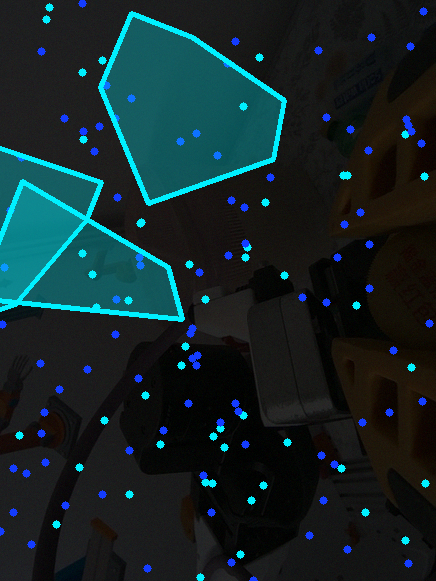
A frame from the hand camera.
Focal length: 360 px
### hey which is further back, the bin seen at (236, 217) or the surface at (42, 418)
surface at (42, 418)

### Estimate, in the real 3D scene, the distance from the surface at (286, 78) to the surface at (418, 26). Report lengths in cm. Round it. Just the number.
24

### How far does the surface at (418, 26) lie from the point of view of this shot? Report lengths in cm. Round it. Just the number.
45

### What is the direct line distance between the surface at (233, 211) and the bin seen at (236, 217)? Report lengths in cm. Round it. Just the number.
1

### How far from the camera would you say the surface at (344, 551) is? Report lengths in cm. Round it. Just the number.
75

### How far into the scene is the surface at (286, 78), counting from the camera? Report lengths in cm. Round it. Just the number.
65

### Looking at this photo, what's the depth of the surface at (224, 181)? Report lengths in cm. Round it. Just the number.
56

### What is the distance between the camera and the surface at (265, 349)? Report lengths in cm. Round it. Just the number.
12

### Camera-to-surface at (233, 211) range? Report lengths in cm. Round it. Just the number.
54

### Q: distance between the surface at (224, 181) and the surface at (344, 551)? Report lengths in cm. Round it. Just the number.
79

